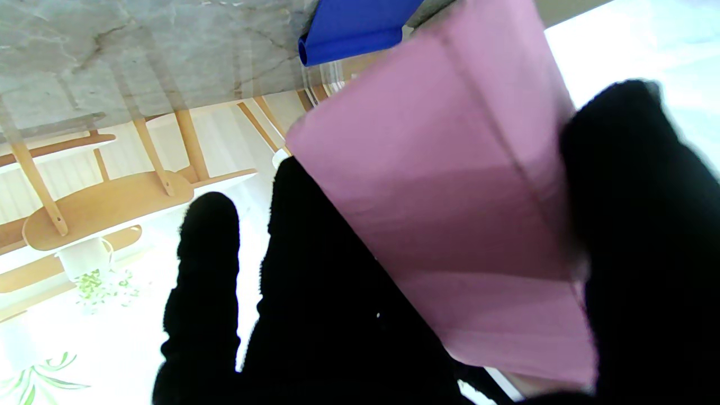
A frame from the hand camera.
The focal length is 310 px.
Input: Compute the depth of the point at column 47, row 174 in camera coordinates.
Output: ~0.352 m
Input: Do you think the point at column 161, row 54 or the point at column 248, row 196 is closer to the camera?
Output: the point at column 161, row 54
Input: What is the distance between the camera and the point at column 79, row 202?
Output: ~0.358 m
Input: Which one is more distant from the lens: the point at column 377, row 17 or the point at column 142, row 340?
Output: the point at column 142, row 340
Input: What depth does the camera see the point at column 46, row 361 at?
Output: ~0.316 m
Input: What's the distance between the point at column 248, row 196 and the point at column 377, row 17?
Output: ~0.291 m
